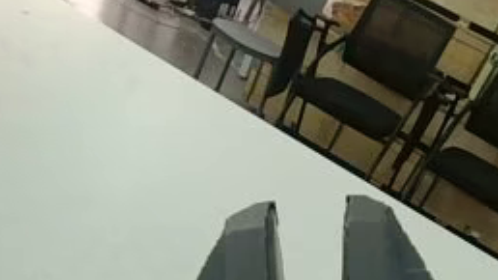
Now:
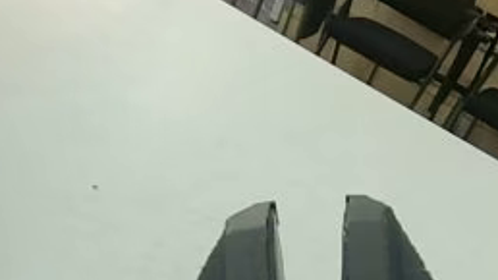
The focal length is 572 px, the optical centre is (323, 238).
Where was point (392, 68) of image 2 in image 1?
[357, 126]
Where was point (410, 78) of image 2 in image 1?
[374, 136]
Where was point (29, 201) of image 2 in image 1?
out of view
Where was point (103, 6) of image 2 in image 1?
[69, 87]
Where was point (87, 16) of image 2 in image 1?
[53, 98]
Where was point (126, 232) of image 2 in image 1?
out of view
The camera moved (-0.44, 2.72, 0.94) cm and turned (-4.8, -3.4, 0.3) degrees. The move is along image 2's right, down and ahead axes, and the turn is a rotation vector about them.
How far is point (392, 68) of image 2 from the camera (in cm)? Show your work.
Match in image 1: (357, 126)
Lens distortion: small
Without the rotation = (357, 126) rotated by (4.8, 3.4, -0.3) degrees = (392, 74)
Shift in y = 74 − 68 = 6 px, too small to triangulate
Depth by eye ≈ 249.3 cm
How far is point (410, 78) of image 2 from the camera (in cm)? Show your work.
Match in image 1: (374, 136)
Lens distortion: small
Without the rotation = (374, 136) rotated by (4.8, 3.4, -0.3) degrees = (409, 84)
Shift in y = 84 − 78 = 6 px, too small to triangulate
Depth by eye ≈ 249.6 cm
